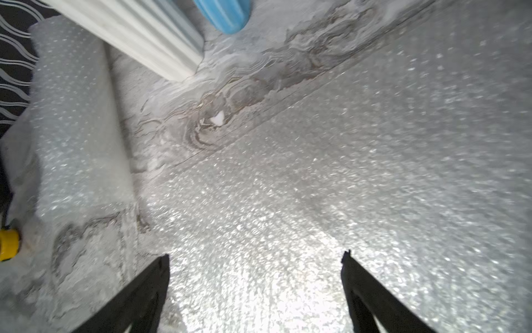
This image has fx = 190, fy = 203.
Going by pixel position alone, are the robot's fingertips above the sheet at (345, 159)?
no

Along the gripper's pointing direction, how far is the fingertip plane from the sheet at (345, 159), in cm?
11.2 cm

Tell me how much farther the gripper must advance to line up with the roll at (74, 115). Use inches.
7.7 in

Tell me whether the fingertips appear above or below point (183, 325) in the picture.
above

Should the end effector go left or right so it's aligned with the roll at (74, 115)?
left

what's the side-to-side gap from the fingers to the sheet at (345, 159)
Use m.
right by 0.088 m

